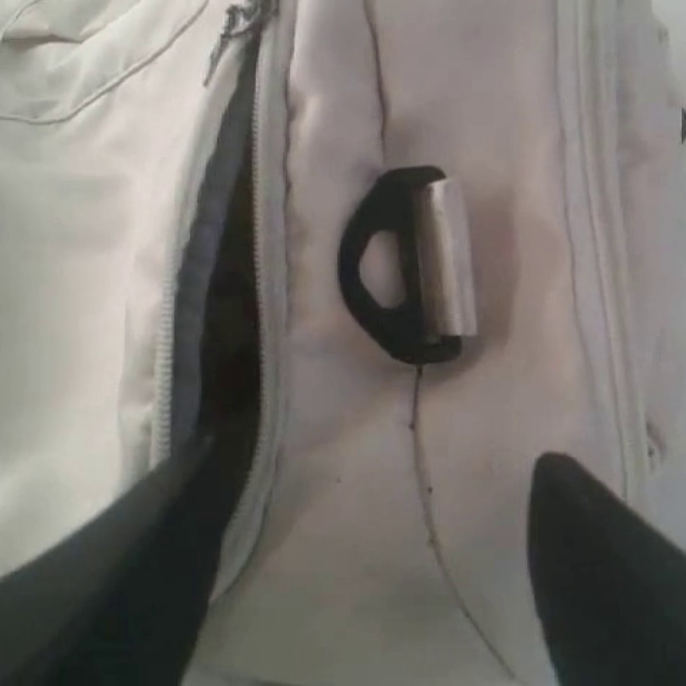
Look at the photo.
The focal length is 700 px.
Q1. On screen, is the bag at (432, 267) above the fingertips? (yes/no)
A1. Yes

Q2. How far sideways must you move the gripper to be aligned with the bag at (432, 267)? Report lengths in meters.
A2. 0.016 m right

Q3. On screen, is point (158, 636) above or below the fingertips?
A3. Below

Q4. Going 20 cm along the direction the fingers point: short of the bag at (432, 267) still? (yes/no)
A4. No

